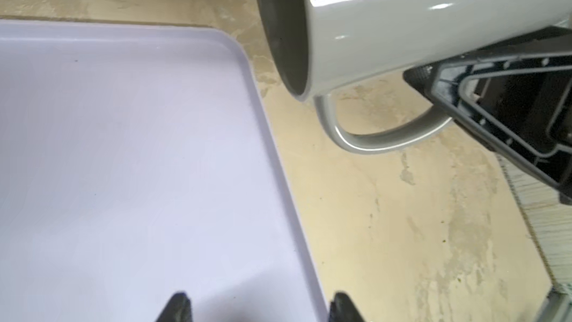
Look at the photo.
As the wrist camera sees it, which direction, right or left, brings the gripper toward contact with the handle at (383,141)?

Right

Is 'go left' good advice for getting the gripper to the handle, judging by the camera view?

No

